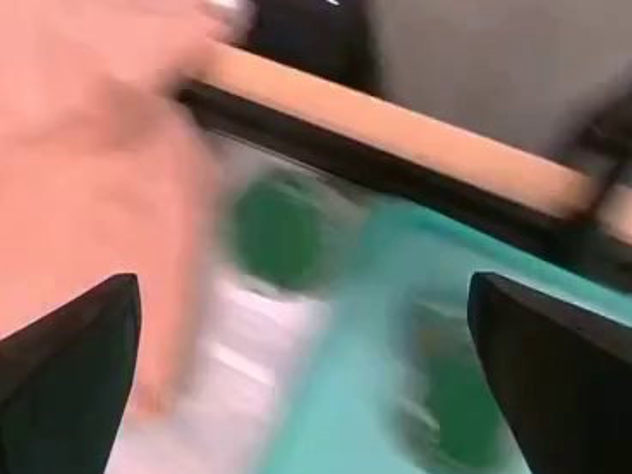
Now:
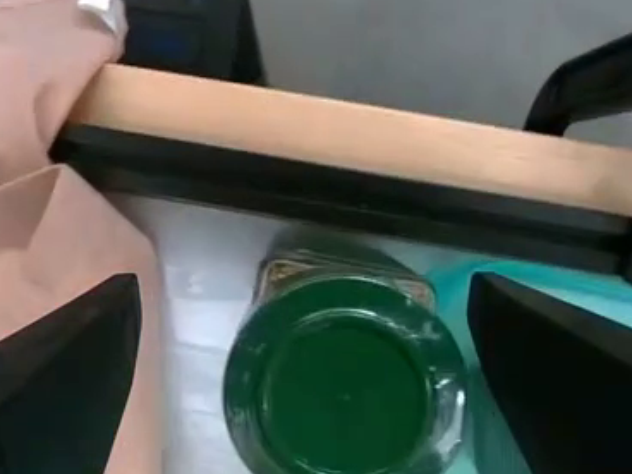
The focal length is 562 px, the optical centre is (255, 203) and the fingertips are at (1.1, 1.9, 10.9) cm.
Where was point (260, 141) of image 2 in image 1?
[313, 115]
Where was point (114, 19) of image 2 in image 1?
[234, 12]
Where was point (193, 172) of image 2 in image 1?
[261, 126]
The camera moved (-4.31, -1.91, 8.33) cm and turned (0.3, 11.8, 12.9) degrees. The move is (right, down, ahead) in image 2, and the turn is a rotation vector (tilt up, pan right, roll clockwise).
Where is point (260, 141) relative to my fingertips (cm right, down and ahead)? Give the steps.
Match in image 1: (313, 115)
Lens distortion: small
With the camera's turn undone = (313, 115) rotated by (-0.3, -11.8, -12.9) degrees = (177, 120)
Shift in x = 177 - 260 = -83 px
Pixels from centre = 177 - 255 = -78 px
Depth = (focal length * move right - pixels from centre * move ahead) / shift = (562 * (-4.31) - (-78) * 8.33) / (-83) = (-2422.22 - (-649.74)) / (-83) = -1772.48 / (-83) = 21.4 cm
Right of the camera = (x - centre x) * depth / focal length = (260 - 255) * 21.4 / 562 = 0.2 cm
Down from the camera = (y - centre y) * depth / focal length = (141 - 203) * 21.4 / 562 = -2.4 cm
From the fingertips = (right, down, depth) - fingertips = (0.2, -2.4, 21.4) - (1.1, 1.9, 10.9) = (-0.9, -4.3, 10.5) cm
Between the fingers? no
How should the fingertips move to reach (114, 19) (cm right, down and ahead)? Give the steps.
Match in image 1: (234, 12)
Lens distortion: small
With the camera's turn undone = (234, 12) rotated by (-0.3, -11.8, -12.9) degrees = (73, 31)
Shift in x = 73 - 114 = -41 px
Pixels from centre = 73 - 255 = -182 px
Depth = (focal length * move right - pixels from centre * move ahead) / shift = (562 * (-4.31) - (-182) * 8.33) / (-41) = (-2422.22 - (-1516.06)) / (-41) = -906.16 / (-41) = 22.1 cm
Right of the camera = (x - centre x) * depth / focal length = (114 - 255) * 22.1 / 562 = -5.5 cm
Down from the camera = (y - centre y) * depth / focal length = (19 - 203) * 22.1 / 562 = -7.2 cm
From the fingertips = (right, down, depth) - fingertips = (-5.5, -7.2, 22.1) - (1.1, 1.9, 10.9) = (-6.6, -9.1, 11.2) cm
Between the fingers? no
